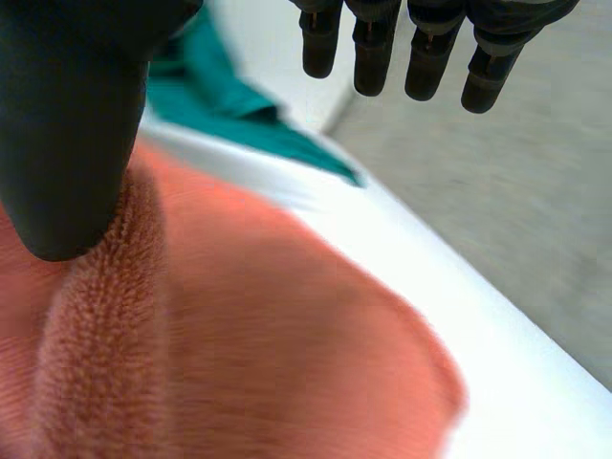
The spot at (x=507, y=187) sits 62 centimeters from the camera.
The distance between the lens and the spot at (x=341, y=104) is 90 centimeters.
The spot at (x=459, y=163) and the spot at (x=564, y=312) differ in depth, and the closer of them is the spot at (x=564, y=312).
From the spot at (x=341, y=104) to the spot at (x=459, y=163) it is 34 centimeters.
